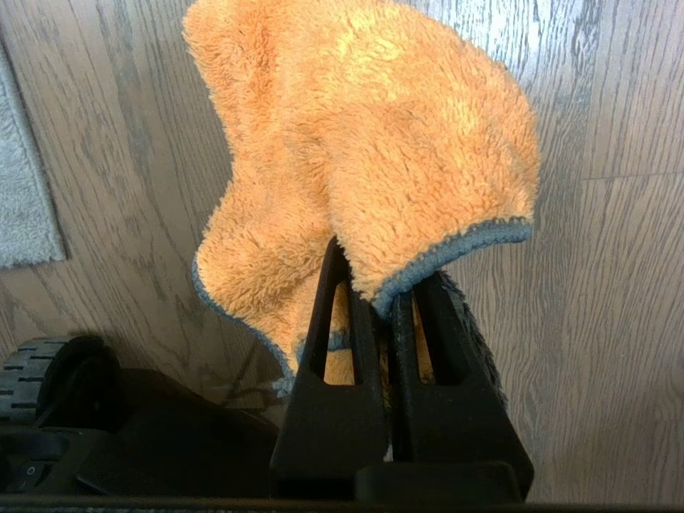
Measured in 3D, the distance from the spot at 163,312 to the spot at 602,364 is 20.3 inches.
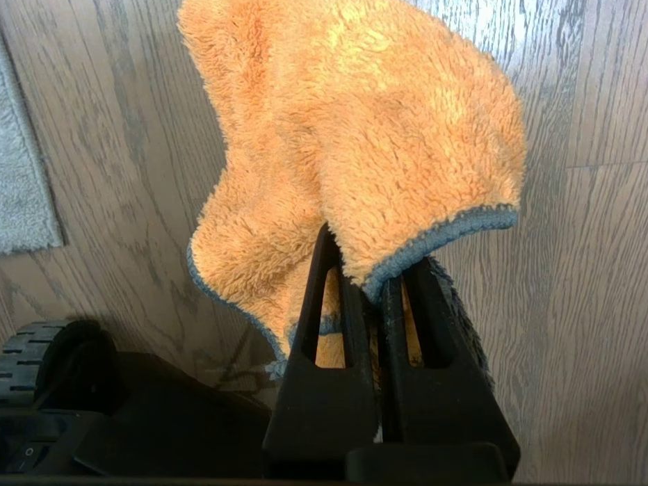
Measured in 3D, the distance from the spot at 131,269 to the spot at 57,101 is 7.4 inches.
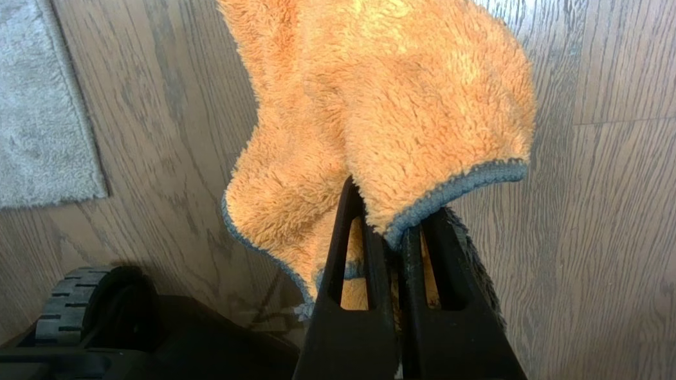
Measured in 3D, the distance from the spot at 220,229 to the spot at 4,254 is 11.8 inches.
